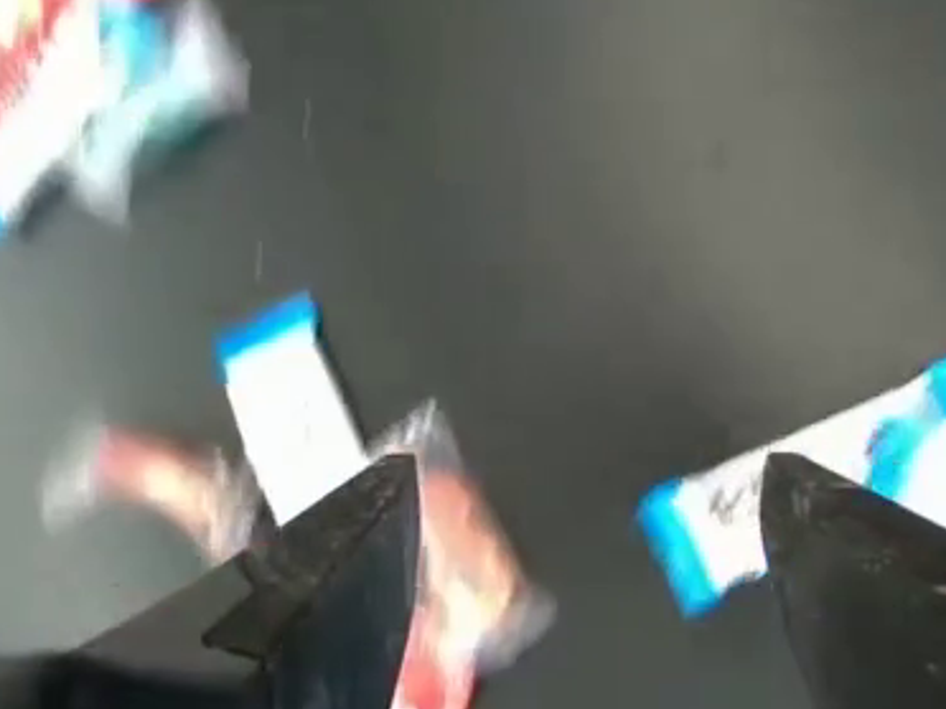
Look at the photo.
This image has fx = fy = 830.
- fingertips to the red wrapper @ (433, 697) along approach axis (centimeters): 9.6
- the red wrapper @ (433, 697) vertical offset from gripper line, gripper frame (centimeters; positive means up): -12.7
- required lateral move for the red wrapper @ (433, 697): left
